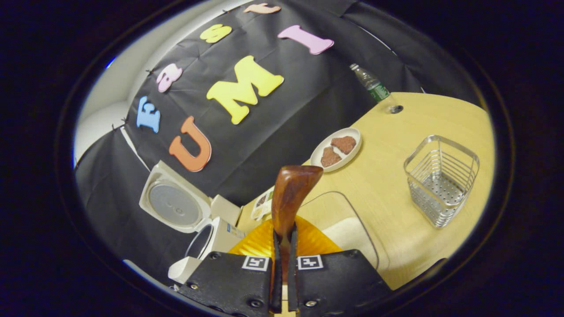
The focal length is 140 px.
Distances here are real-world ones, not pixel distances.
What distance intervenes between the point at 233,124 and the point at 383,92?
2.217 feet

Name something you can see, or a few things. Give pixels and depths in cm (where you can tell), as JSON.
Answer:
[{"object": "bottle", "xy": [372, 86], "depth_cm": 31.9}, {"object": "wooden spoon", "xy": [288, 193], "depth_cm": 9.7}, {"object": "plate", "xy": [336, 149], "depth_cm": 50.1}, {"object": "chopstick holder", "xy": [442, 178]}]

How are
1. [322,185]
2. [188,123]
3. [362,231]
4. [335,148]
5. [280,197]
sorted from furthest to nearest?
[188,123], [335,148], [322,185], [362,231], [280,197]

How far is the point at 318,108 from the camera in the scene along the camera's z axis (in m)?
0.612

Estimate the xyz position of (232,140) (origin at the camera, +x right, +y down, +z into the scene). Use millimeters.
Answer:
(-263, -129, 701)

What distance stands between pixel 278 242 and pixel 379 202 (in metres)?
0.228

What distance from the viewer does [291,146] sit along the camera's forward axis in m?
0.697

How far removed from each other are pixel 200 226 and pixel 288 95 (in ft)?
2.380

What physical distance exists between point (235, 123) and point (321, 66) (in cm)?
54.6

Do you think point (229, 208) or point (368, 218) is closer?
point (368, 218)

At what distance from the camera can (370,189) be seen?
26.5 centimetres

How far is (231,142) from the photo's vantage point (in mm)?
706

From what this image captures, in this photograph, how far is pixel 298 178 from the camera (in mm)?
94

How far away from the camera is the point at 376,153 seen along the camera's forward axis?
330mm

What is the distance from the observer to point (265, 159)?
72.8 cm

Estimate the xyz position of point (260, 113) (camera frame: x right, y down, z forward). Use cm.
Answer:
(-10.7, -26.7, 64.3)

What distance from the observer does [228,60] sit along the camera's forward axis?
0.532 metres
